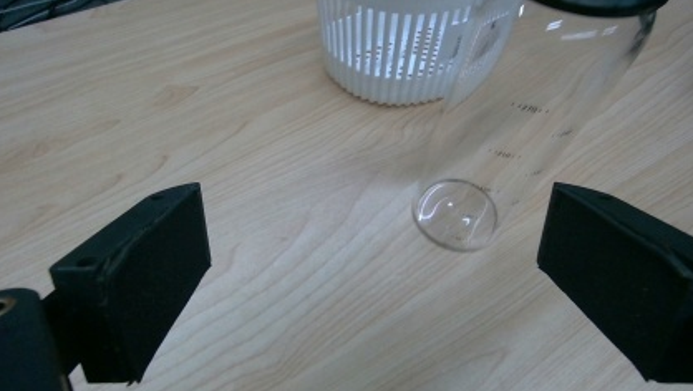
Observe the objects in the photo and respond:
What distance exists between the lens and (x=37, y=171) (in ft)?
0.85

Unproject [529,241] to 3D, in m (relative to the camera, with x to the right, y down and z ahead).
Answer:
(0.116, 0.029, 0.227)

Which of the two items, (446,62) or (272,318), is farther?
(446,62)

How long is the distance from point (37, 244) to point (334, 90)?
236 millimetres

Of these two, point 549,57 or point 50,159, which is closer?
point 549,57

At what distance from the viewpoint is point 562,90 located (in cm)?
13.0

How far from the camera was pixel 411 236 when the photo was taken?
229 mm

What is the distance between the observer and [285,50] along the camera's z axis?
0.34 meters

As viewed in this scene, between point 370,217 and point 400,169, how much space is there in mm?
46

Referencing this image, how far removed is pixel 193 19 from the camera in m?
0.37

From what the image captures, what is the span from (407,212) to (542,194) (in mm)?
96

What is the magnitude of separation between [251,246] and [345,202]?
0.07 meters

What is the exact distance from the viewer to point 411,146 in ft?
0.89

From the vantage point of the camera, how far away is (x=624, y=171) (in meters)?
0.26

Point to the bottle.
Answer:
(491,153)

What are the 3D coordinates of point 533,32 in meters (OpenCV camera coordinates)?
(0.062, -0.055, 0.120)

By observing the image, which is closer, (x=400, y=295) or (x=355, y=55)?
(x=400, y=295)

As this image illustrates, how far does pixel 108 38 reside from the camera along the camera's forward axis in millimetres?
348
